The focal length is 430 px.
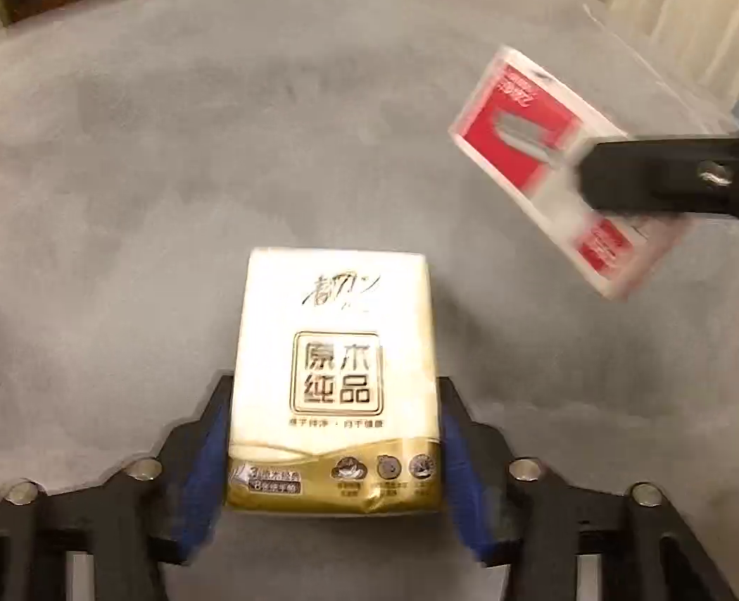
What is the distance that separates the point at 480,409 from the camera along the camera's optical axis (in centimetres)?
12.4

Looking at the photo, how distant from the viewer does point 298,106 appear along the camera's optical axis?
18.8cm

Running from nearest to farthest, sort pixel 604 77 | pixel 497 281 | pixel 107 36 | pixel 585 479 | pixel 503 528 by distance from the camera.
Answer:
pixel 503 528 → pixel 585 479 → pixel 497 281 → pixel 107 36 → pixel 604 77

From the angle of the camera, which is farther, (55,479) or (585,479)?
(585,479)

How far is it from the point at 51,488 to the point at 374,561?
0.309 feet

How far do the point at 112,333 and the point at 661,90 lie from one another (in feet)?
1.35

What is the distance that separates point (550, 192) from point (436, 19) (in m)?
0.23

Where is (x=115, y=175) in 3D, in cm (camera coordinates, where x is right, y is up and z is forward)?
(-10.8, 5.2, 15.5)

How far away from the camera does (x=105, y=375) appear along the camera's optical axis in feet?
0.37

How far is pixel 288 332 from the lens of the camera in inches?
4.24

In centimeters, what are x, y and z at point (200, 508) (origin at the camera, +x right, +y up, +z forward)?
(-3.1, -4.0, 7.0)

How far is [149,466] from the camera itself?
7.2 cm

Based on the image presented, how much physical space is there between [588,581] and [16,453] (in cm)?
17.8

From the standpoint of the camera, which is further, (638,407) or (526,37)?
(526,37)

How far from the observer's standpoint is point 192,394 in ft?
0.38

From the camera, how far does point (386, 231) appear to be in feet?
0.50

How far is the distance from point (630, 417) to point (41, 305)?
0.21 m

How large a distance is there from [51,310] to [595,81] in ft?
1.12

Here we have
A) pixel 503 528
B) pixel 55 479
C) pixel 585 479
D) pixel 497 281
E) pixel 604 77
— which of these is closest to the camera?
pixel 503 528

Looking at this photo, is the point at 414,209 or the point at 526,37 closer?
the point at 414,209

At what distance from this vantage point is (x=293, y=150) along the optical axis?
17.1 cm

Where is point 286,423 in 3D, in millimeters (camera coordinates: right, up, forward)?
(-19, -29, 97)

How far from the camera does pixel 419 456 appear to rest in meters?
0.10
